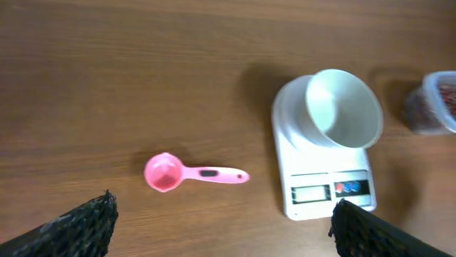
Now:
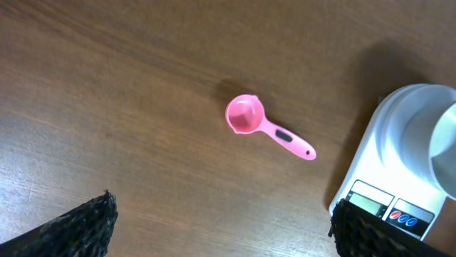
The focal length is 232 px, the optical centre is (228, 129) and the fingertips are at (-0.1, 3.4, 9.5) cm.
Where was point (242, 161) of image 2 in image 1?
[185, 215]
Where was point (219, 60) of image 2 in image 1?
[122, 140]
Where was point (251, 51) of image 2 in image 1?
[147, 120]
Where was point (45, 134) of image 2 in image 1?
out of view
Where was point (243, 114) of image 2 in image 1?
[165, 173]
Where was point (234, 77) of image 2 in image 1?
[142, 147]
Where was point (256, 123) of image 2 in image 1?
[179, 175]
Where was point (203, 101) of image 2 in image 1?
[123, 180]
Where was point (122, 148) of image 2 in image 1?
out of view
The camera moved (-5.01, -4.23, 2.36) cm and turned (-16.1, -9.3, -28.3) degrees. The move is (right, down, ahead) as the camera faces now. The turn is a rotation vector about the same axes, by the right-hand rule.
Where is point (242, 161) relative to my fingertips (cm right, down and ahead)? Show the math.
Same point in image 1: (185, 215)
Lens distortion: small
With the camera's turn undone = (185, 215) rotated by (16.1, 9.3, 28.3) degrees = (205, 128)
Parallax in x = 205 - 242 = -37 px
Pixels from centre = 205 - 228 = -23 px
Depth = (focal length · move right - pixels from centre · move ahead) / parallax = (232 · (-5.01) - (-23) · 2.36) / (-37) = (-1162.32 - (-54.28)) / (-37) = -1108.04 / (-37) = 29.9 cm
Right of the camera = (x - centre x) · depth / focal length = (242 - 228) · 29.9 / 232 = 1.8 cm
Down from the camera = (y - centre y) · depth / focal length = (161 - 129) · 29.9 / 232 = 4.1 cm
From the fingertips = (right, down, depth) - fingertips = (1.8, 4.1, 29.9) - (-0.1, 3.4, 9.5) = (1.9, 0.7, 20.4) cm
Is that point where the fingertips would close? no
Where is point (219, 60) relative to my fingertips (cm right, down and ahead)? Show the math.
Same point in image 1: (122, 140)
Lens distortion: small
With the camera's turn undone = (122, 140) rotated by (16.1, 9.3, 28.3) degrees = (182, 34)
Parallax in x = 182 - 219 = -37 px
Pixels from centre = 182 - 228 = -46 px
Depth = (focal length · move right - pixels from centre · move ahead) / parallax = (232 · (-5.01) - (-46) · 2.36) / (-37) = (-1162.32 - (-108.56)) / (-37) = -1053.76 / (-37) = 28.5 cm
Right of the camera = (x - centre x) · depth / focal length = (219 - 228) · 28.5 / 232 = -1.1 cm
Down from the camera = (y - centre y) · depth / focal length = (60 - 129) · 28.5 / 232 = -8.5 cm
From the fingertips = (right, down, depth) - fingertips = (-1.1, -8.5, 28.5) - (-0.1, 3.4, 9.5) = (-1.0, -11.9, 19.0) cm
Is that point where the fingertips would close? no
